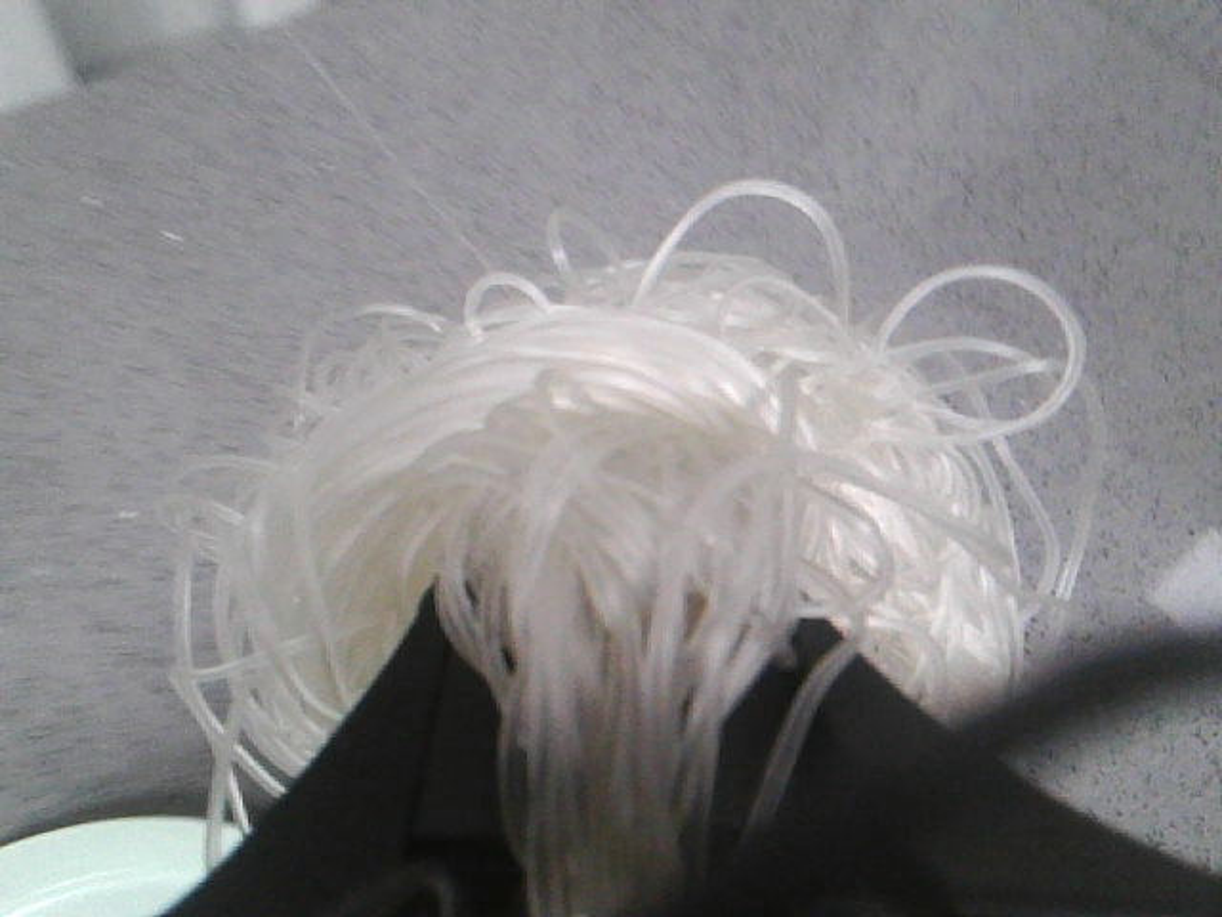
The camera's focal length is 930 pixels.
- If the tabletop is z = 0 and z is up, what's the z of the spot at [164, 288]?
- Its height is 0.0cm.
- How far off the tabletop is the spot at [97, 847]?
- It's 2.5cm up.
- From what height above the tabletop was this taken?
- It's 30.2cm up.
